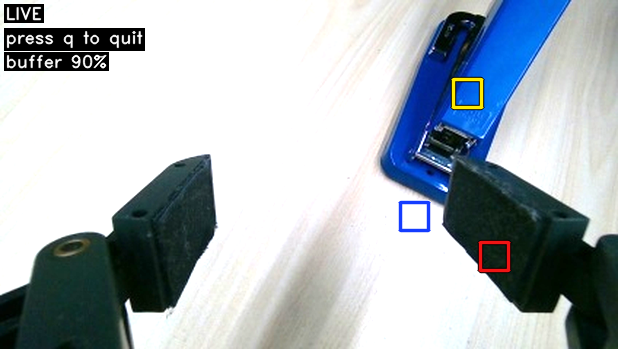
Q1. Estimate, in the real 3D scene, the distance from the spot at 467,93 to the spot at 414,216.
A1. approx. 64 mm

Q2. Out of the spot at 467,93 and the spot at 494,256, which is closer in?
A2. the spot at 494,256

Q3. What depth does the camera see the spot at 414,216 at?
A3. approx. 163 mm

